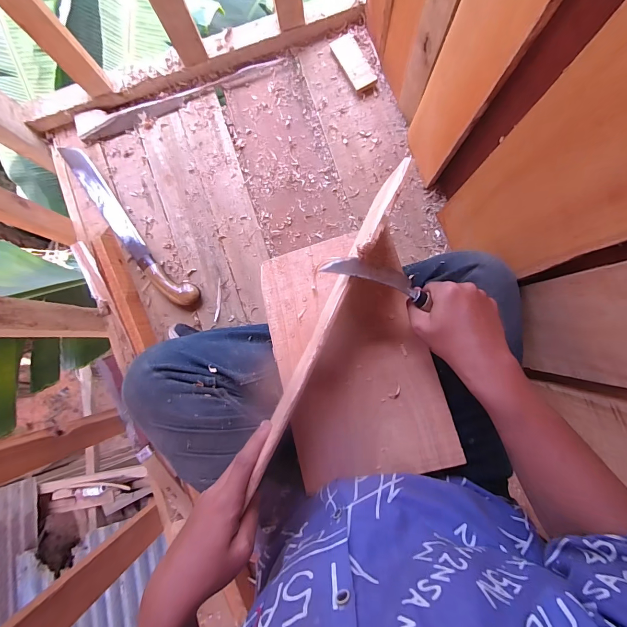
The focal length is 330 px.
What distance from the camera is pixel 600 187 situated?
303 millimetres

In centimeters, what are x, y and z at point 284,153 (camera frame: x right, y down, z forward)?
(-6.0, -32.7, 67.3)

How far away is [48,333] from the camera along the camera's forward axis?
553 mm

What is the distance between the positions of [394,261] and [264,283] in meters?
0.189

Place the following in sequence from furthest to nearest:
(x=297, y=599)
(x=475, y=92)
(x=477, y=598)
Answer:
(x=475, y=92) > (x=297, y=599) > (x=477, y=598)

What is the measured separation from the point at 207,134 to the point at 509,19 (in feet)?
1.805

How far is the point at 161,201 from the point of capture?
685 millimetres

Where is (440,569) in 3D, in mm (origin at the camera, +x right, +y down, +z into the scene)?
(101, 203, 262)

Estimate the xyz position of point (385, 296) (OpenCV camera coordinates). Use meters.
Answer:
(0.099, -0.023, 0.453)

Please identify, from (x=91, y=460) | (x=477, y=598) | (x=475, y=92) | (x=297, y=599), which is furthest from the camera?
(x=91, y=460)

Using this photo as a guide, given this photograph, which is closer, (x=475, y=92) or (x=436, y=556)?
(x=436, y=556)

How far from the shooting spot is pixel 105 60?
1.150 meters

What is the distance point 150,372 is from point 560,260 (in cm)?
50.4

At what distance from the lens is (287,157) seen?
67.2 centimetres

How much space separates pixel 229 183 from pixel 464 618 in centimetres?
71.0

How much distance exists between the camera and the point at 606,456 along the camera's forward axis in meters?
0.404

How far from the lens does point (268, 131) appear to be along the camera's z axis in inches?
26.71

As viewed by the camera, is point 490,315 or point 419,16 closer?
point 490,315

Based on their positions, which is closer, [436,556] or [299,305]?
[436,556]

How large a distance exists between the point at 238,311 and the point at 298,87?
0.475m

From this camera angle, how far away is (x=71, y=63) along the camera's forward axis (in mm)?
577

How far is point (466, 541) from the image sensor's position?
13.16 inches

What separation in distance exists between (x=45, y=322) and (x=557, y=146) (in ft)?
2.443
